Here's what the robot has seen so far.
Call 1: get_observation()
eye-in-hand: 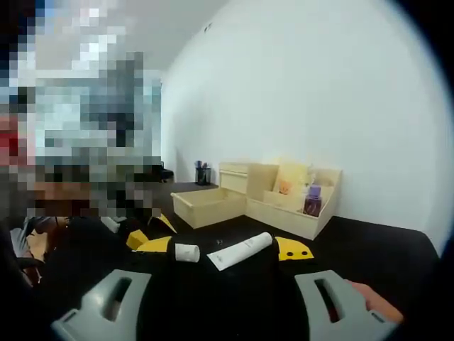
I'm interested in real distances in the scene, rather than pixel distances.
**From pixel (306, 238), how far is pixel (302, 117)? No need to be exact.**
40 cm

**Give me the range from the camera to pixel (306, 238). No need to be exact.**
27 cm

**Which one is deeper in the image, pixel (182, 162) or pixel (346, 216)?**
pixel (182, 162)

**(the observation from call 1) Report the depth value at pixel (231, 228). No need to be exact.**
33 cm

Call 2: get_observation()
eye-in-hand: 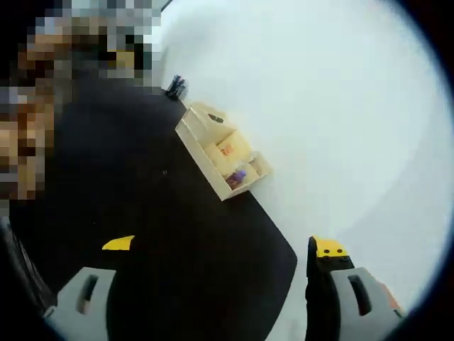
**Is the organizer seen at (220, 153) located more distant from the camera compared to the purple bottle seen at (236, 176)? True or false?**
true

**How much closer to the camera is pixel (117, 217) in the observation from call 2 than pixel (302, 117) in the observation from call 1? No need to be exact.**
25 cm

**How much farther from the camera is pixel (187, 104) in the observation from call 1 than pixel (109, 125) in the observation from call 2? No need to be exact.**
91 cm

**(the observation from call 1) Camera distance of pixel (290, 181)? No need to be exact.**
43 cm

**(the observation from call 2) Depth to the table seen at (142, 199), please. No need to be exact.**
28 cm

